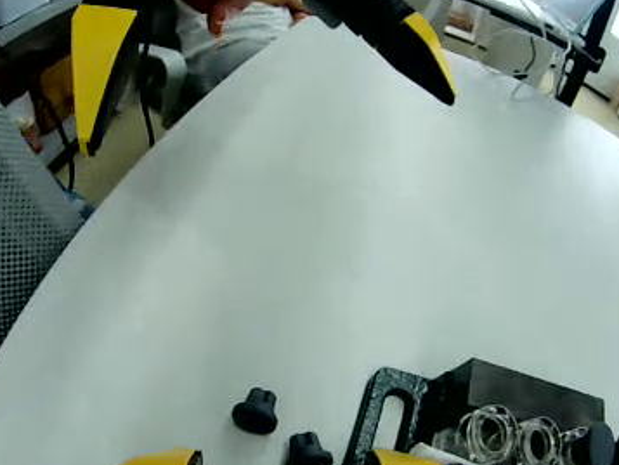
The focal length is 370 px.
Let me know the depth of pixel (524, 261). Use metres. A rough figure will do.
0.22 metres.
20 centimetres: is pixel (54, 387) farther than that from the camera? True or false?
False.
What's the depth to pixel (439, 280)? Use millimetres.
203 millimetres.
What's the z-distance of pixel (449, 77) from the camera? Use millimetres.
164 millimetres.
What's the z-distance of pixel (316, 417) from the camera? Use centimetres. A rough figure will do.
14 centimetres.
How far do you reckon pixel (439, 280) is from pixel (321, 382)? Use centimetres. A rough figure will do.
9 centimetres.
